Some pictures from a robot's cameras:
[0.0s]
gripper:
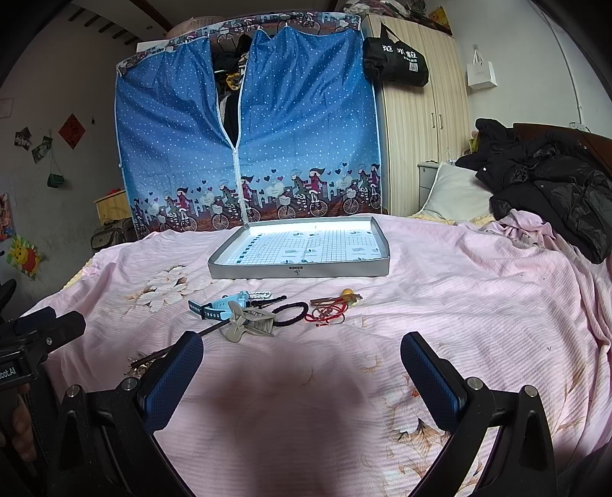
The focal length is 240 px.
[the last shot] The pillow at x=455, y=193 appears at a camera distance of 75 cm.
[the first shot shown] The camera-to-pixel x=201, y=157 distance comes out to 106 cm.
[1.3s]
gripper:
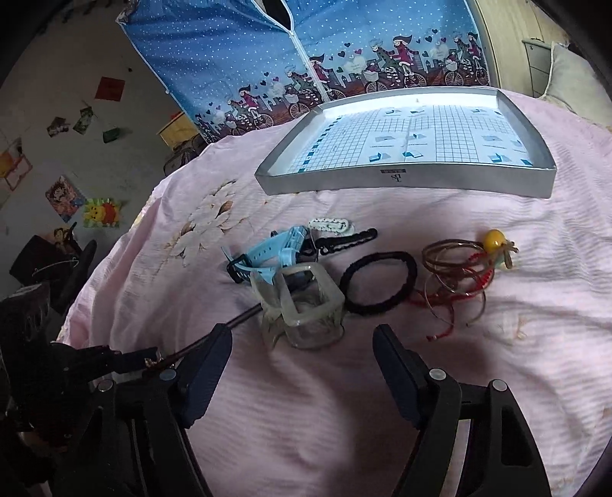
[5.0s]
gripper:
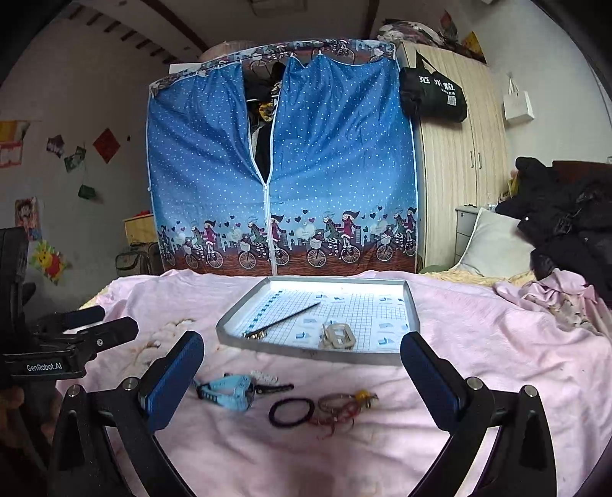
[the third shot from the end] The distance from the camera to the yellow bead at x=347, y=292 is 34 cm.
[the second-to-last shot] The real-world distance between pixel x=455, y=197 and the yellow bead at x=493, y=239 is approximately 7 cm.
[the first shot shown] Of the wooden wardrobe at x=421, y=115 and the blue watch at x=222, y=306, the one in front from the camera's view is the blue watch.
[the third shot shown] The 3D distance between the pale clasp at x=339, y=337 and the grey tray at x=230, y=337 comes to 19 cm.
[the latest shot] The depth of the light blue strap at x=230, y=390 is 27 cm.
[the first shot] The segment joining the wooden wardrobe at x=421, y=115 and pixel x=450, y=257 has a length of 118 cm.
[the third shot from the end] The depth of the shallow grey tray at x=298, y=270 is 41 cm.
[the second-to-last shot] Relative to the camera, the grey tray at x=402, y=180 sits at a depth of 19 cm.
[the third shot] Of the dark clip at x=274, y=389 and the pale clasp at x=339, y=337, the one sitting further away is the pale clasp.
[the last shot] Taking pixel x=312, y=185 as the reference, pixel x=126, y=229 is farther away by 38 cm.
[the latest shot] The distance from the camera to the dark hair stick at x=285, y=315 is 47 cm.
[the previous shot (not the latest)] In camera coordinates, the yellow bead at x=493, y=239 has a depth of 12 cm.
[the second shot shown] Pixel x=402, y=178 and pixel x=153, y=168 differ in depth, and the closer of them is pixel x=402, y=178.
